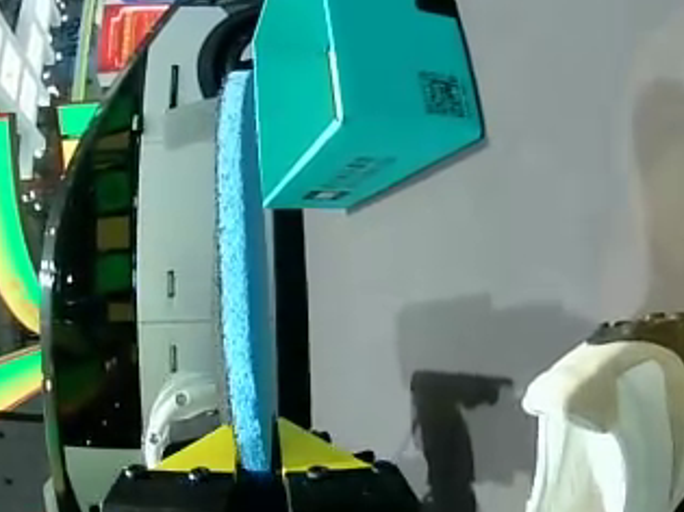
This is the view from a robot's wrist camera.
What depth does the camera see point (365, 181) at in mm? Number only. 543
Looking at this photo, is the insole located at (244, 257) farther from the camera than point (513, 109)? no
Camera-wise, point (200, 163) or point (526, 90), which is closer? point (526, 90)
For the log: distance between the insole located at (244, 257) and point (122, 335) in mm? Number only. 2667
How far off is point (122, 335) from whoever took this picture in mm? Number only. 2418
How much distance separates the camera from point (420, 322) in mm? Number only. 528
For this image, determine the depth of point (100, 129). Report lengths in mm. Number only. 2381
